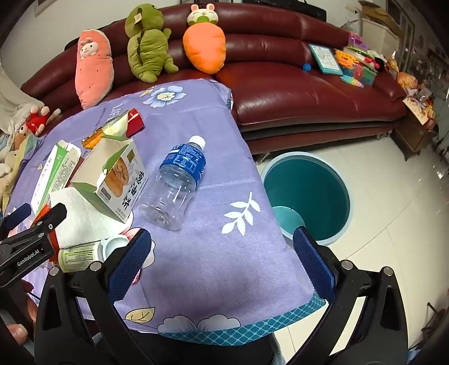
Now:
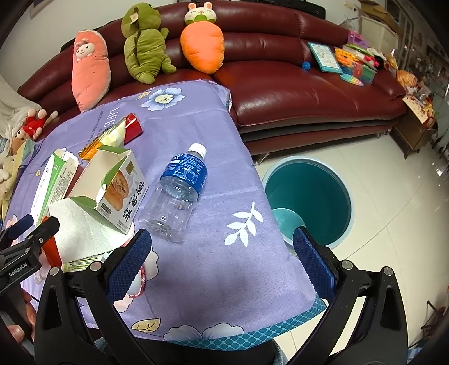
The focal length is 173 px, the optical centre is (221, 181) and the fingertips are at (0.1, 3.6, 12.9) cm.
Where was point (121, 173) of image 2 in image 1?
[122, 160]
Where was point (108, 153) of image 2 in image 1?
[110, 140]
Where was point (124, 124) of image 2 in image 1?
[126, 118]
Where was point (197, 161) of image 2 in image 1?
[196, 151]
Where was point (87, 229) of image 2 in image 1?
[86, 217]
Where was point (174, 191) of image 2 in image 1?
[173, 179]
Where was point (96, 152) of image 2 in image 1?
[98, 141]
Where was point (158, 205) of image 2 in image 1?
[157, 192]
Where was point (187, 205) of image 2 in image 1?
[185, 193]
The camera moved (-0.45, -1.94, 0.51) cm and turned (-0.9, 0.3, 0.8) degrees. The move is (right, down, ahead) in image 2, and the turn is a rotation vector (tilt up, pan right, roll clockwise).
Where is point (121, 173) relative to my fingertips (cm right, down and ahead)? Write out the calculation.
Same point in image 1: (122, 160)
Lens distortion: too large to triangulate
Depth ≈ 19.9 cm
Right of the camera ≈ -13.1 cm
Down from the camera ≈ -0.9 cm
From the fingertips = (right, down, depth) - fingertips = (-13.1, -0.9, 19.9) - (0.1, 3.6, 12.9) = (-13.2, -4.5, 7.0) cm
Between the fingers? no
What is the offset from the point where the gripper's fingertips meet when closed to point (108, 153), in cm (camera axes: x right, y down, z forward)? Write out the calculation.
Same point in image 1: (110, 140)
Lens distortion: too large to triangulate
Depth ≈ 20.6 cm
Right of the camera ≈ -16.2 cm
Down from the camera ≈ -4.0 cm
From the fingertips = (right, down, depth) - fingertips = (-16.2, -4.0, 20.6) - (0.1, 3.6, 12.9) = (-16.3, -7.6, 7.7) cm
Between the fingers? no
